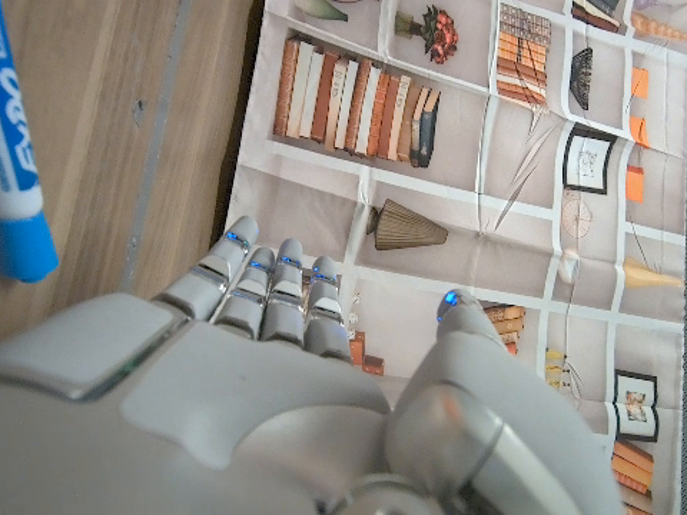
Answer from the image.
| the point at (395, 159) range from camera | 20.1 in |
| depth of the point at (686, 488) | 40.6 in |
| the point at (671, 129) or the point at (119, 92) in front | the point at (119, 92) |
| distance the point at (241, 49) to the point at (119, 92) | 12.4 in |
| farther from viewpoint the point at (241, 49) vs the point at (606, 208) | the point at (606, 208) |
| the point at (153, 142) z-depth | 9.4 in |
